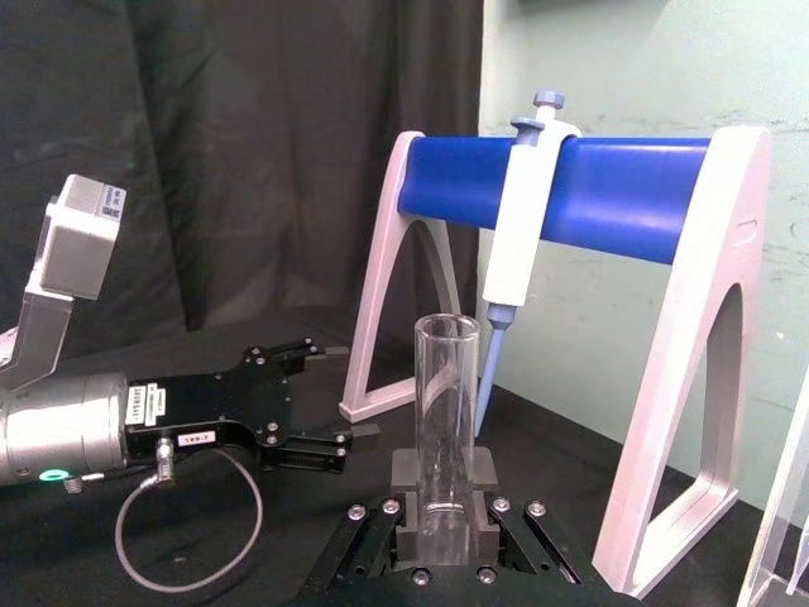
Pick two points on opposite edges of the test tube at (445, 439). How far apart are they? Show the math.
Real size ≈ 1.6 cm
Opposite edges: (416, 439), (473, 439)
Apparent size = 473 − 416 = 57 px
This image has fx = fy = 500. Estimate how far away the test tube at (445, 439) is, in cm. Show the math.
Distance from the camera = focal length × real size / apparent size = 500 × 1.6 / 57 = 14.0 cm
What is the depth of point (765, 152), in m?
0.25
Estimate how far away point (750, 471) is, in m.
0.65
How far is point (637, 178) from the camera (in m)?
0.29
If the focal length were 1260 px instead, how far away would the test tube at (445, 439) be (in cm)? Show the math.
Distance from the camera = focal length × real size / apparent size = 1260 × 1.6 / 57 = 35.4 cm
